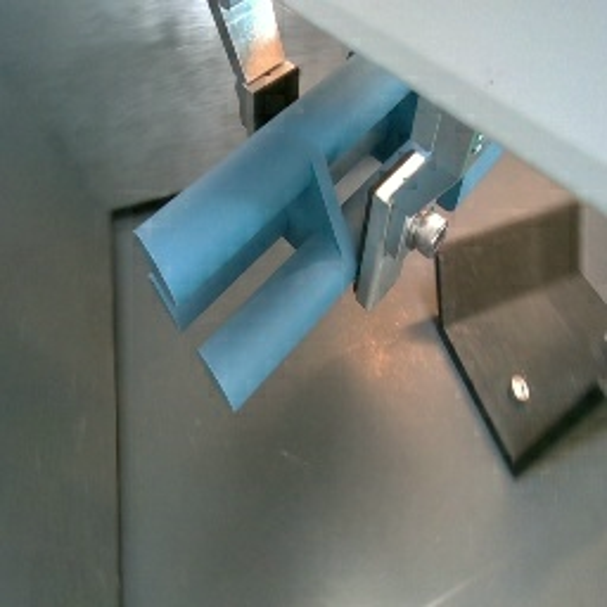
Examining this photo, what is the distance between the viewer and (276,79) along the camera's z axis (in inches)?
5.37

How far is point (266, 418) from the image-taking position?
21.8cm

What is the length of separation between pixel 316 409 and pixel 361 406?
1.07 inches

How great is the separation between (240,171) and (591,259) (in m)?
0.306

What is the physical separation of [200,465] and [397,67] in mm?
181

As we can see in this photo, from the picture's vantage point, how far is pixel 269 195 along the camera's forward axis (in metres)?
0.108

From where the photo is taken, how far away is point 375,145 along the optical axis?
142 mm

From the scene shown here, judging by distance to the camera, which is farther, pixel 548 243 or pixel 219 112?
pixel 219 112

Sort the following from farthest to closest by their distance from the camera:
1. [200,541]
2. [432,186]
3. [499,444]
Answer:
[499,444] → [200,541] → [432,186]

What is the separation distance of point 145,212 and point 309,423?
0.182 meters

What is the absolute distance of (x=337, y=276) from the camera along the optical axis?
0.118m

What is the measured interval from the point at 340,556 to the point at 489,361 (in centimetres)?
13.0

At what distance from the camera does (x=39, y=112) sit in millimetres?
262

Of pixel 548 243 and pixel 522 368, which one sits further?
pixel 548 243

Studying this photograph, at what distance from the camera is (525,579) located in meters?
0.183

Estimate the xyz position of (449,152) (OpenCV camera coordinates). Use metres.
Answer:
(0.041, -0.031, 0.100)

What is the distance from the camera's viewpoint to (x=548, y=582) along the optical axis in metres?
0.183

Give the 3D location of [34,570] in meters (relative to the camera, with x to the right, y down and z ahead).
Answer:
(-0.104, 0.079, 0.147)

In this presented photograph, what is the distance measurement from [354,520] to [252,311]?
0.127 metres

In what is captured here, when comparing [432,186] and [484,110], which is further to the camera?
[432,186]

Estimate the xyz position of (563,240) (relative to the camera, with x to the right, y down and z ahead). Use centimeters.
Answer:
(18.9, -3.5, 26.0)

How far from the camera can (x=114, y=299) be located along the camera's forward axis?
253 millimetres

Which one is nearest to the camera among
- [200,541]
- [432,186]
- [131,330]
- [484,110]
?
[484,110]
